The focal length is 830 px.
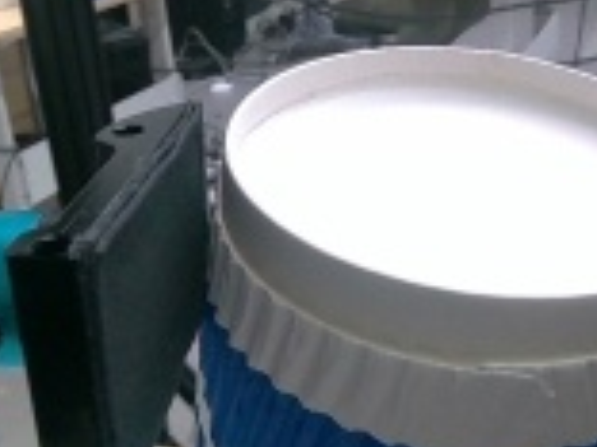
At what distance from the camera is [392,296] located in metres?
0.067

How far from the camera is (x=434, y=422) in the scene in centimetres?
6.8

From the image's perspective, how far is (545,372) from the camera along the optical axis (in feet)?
0.214

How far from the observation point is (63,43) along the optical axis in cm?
130.8

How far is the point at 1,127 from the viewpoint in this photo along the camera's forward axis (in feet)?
7.175

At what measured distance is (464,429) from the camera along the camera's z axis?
6.8cm

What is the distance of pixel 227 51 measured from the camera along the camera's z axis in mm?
4353

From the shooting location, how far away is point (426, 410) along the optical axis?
0.068 meters

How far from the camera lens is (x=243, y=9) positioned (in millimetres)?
4540
